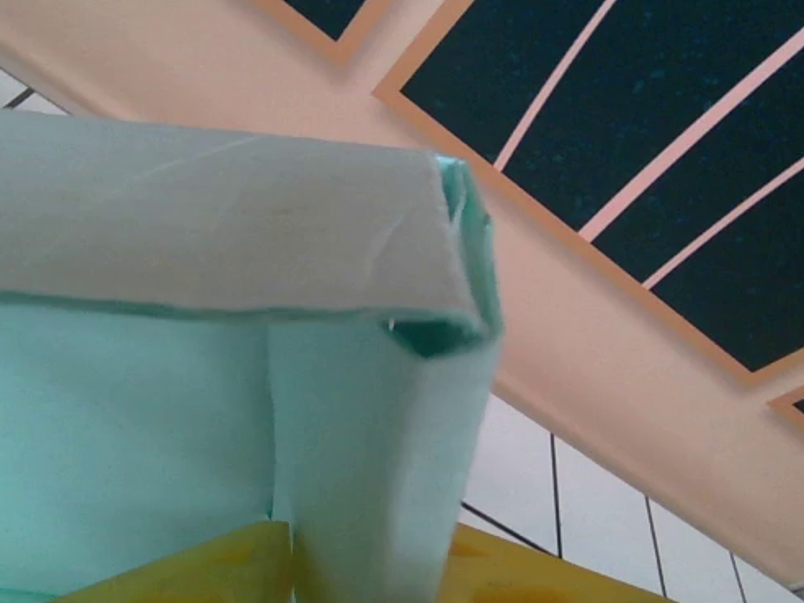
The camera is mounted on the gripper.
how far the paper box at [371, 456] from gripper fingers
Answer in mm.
33 mm.
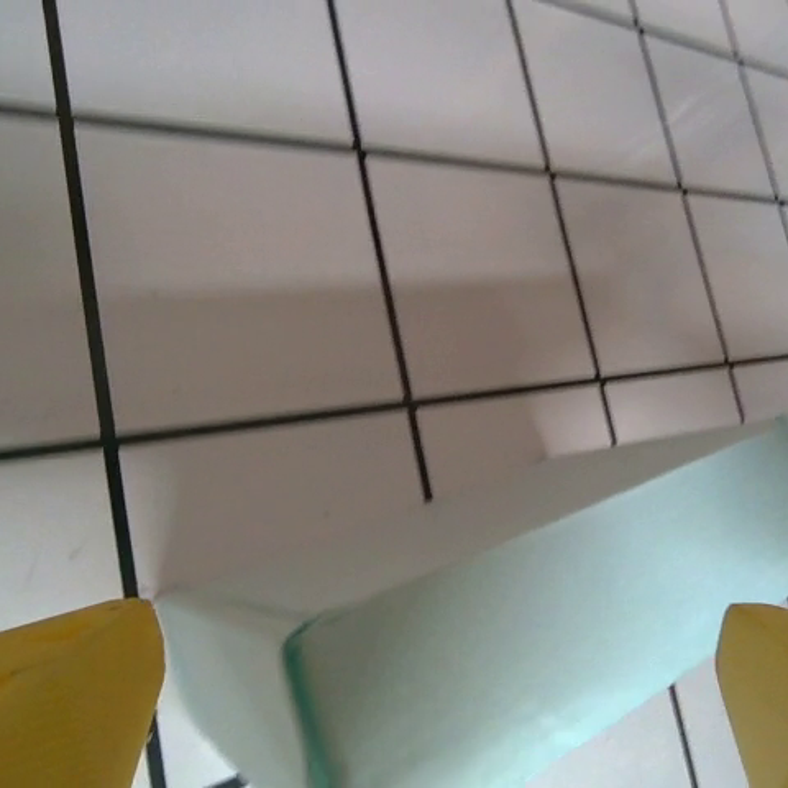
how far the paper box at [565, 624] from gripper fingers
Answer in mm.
39 mm.
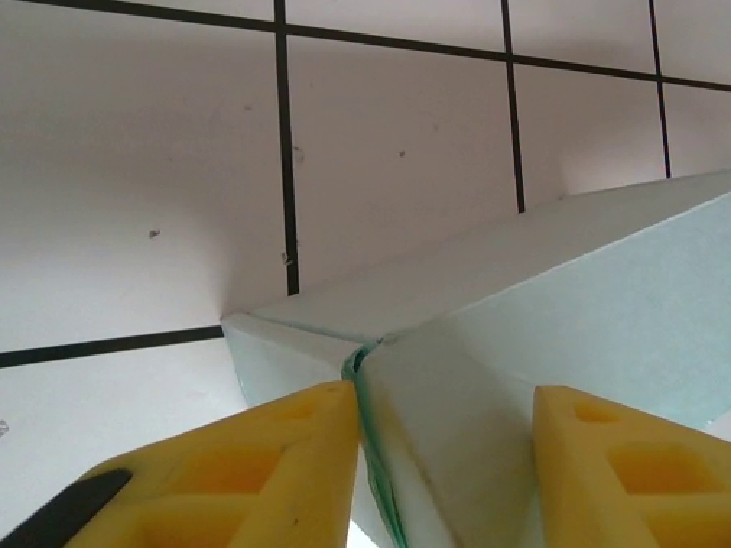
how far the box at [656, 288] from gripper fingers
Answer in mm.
58 mm.
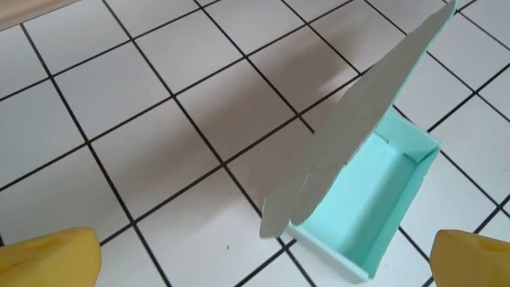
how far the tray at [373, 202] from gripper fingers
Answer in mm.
264 mm.
